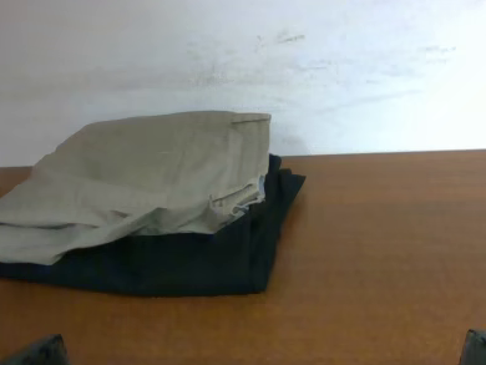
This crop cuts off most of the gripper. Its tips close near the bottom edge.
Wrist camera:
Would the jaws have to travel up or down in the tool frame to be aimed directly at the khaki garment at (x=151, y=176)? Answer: Down
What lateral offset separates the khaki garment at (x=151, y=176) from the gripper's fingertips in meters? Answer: Left by 0.127 m
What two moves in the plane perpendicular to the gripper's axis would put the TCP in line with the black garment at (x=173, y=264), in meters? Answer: Left by 0.085 m / down by 0.132 m
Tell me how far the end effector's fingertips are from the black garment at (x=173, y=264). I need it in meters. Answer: Approx. 0.281 m
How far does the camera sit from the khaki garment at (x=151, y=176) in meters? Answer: Approx. 0.441 m
